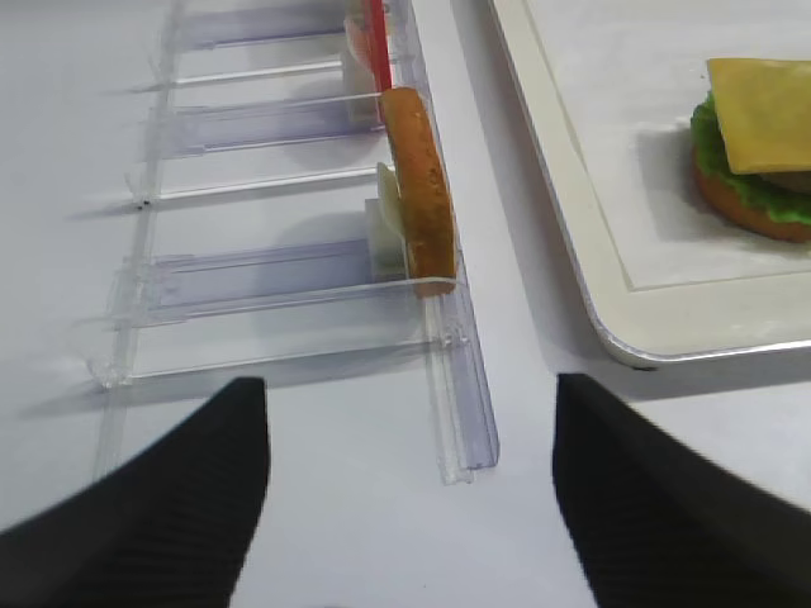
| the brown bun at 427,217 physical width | 0.019 meters |
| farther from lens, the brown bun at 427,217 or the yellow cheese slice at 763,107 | the yellow cheese slice |
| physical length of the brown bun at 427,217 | 0.088 meters |
